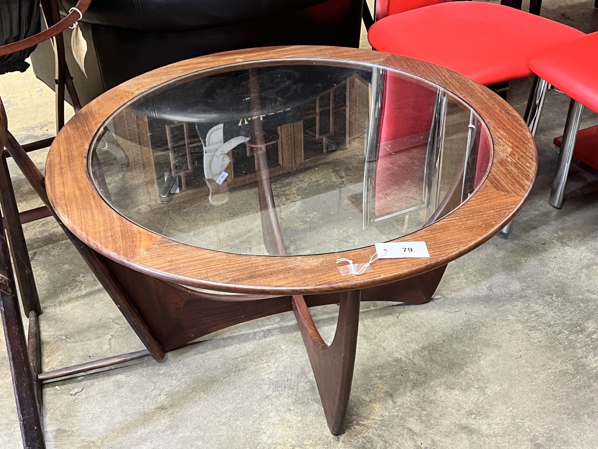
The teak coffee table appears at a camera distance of 1.48 metres.
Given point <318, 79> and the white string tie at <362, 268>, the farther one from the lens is point <318, 79>.
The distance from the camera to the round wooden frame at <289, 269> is 1.27 metres.
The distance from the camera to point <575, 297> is 1.96 metres.
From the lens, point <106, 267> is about 1.59 metres away.
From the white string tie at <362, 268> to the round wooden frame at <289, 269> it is 0.11 metres.
